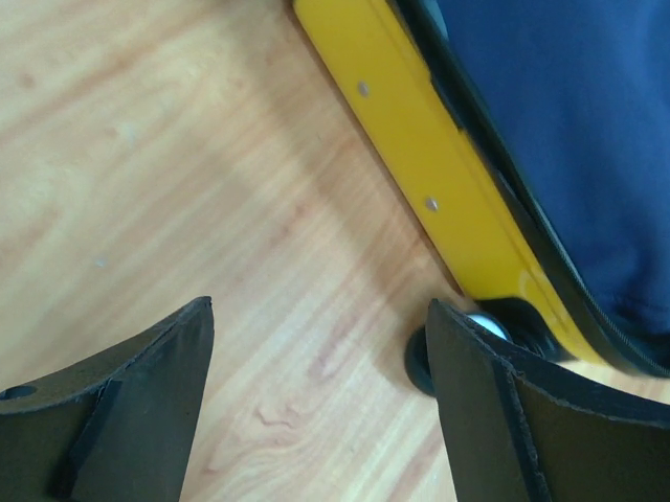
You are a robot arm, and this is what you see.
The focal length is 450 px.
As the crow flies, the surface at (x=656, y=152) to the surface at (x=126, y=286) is 30.3 centimeters.
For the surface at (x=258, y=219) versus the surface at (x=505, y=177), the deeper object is the surface at (x=258, y=219).
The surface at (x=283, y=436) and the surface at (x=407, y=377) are 9.4 centimeters apart.
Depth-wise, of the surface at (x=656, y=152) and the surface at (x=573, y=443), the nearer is the surface at (x=573, y=443).
